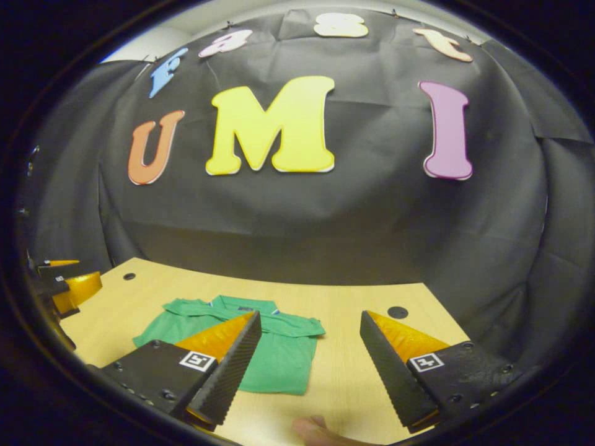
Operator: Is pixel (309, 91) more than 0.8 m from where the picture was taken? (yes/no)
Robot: no
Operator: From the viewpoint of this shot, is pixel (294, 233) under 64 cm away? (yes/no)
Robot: yes
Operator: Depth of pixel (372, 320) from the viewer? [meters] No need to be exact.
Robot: Its depth is about 0.12 m.
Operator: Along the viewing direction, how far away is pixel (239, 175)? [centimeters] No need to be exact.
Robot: The camera is 49 cm from pixel (239, 175).
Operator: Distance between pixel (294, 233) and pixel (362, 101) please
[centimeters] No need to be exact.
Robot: Estimated: 42 cm.
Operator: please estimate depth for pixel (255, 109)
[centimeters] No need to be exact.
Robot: Around 45 cm.
